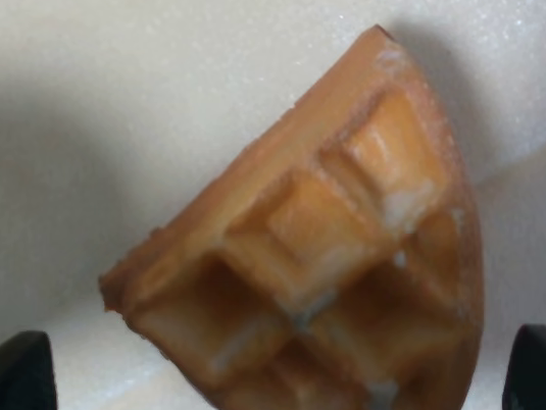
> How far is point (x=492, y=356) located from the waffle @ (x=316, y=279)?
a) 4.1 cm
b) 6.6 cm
b
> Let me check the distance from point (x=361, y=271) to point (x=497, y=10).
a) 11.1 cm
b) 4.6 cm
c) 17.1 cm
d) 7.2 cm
d
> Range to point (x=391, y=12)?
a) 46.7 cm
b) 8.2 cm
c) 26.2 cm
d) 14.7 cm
d
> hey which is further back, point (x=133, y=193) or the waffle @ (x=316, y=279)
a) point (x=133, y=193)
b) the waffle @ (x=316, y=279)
a
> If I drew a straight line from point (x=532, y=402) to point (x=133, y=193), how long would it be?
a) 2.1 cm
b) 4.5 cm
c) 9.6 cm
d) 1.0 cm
c
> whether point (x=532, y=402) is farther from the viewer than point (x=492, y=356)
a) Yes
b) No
b
